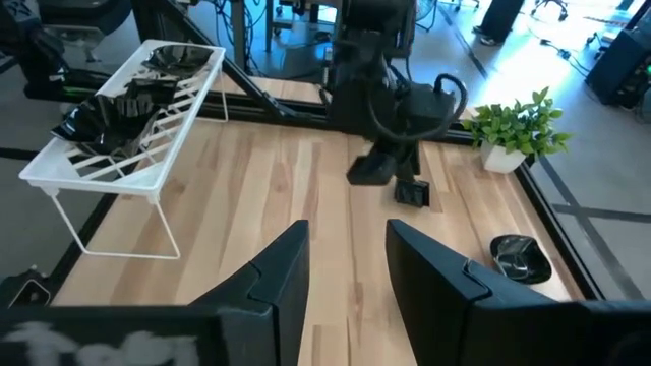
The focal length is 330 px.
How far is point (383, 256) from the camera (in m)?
0.50
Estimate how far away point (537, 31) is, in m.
4.05
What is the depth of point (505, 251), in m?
0.51
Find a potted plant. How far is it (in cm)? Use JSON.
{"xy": [514, 132], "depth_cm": 58.3}
